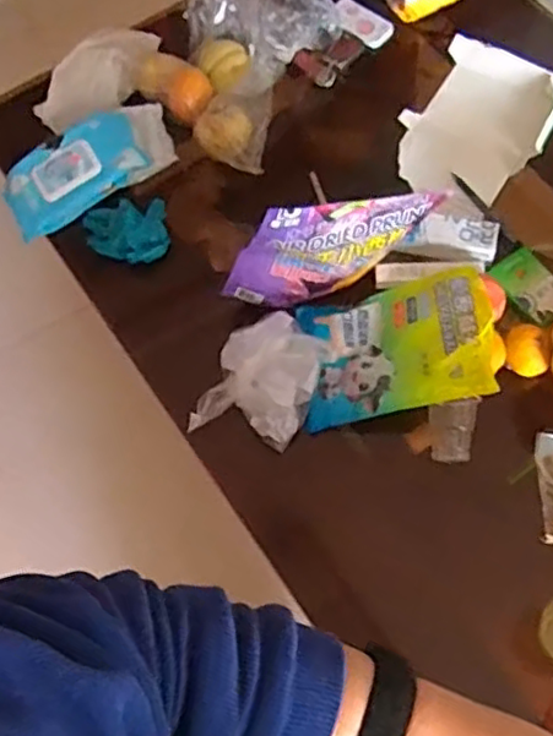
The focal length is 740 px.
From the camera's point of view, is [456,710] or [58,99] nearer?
[456,710]

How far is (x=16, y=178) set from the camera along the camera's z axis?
120.6 centimetres

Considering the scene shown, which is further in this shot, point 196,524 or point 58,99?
point 196,524

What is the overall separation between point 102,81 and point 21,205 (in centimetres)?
25.1

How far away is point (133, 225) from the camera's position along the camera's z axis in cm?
115.4

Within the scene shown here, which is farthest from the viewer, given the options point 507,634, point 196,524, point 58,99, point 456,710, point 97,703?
point 196,524

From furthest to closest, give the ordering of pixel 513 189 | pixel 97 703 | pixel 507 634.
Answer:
1. pixel 513 189
2. pixel 507 634
3. pixel 97 703

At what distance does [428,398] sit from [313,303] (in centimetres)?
23.8

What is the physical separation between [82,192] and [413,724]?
1031 millimetres

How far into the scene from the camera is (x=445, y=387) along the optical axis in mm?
950

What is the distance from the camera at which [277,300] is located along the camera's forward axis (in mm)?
1078

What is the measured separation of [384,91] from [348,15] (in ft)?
1.15

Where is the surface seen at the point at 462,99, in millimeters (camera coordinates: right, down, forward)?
(306, -439, 1207)

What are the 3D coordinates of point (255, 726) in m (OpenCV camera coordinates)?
(-0.008, 0.147, 0.301)

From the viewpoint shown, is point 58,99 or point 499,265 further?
point 58,99

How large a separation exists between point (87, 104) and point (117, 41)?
0.13m

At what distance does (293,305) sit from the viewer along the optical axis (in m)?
1.09

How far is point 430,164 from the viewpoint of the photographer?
117.6cm

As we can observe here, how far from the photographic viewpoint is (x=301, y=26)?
1215 mm

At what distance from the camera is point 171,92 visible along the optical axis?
4.007 feet

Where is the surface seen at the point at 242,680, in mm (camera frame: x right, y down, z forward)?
(-14, 129, 305)

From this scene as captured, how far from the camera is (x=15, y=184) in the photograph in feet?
3.96

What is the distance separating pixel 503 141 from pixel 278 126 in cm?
44.9
